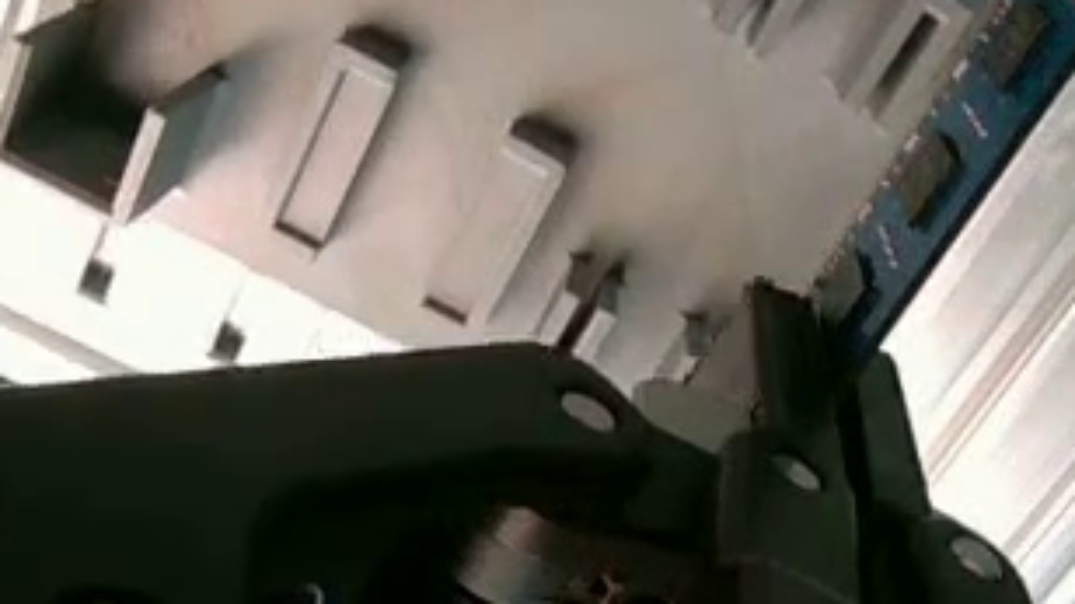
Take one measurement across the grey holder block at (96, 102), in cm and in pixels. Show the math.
Physical span ≈ 4.7 cm
Edges: (16, 56), (194, 158)
Span in pixels = √((194 − 16)² + (158 − 56)²) = 205 px
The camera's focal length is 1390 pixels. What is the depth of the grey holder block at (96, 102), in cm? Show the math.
Depth = focal length × physical span / span in pixels = 1390 × 4.7 / 205 = 31.9 cm
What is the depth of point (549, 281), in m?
0.38
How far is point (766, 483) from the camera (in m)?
0.12
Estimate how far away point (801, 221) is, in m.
0.37
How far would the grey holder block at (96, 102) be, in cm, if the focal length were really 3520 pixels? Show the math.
Depth = focal length × physical span / span in pixels = 3520 × 4.7 / 205 = 80.7 cm
